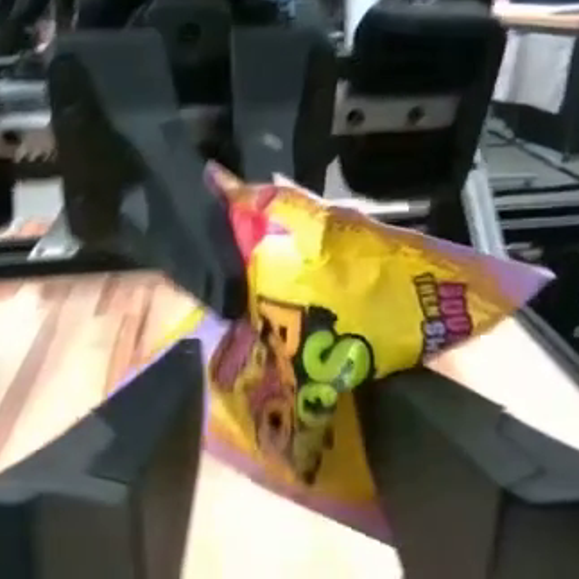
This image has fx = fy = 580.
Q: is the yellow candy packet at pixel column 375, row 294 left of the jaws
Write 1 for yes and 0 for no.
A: 0
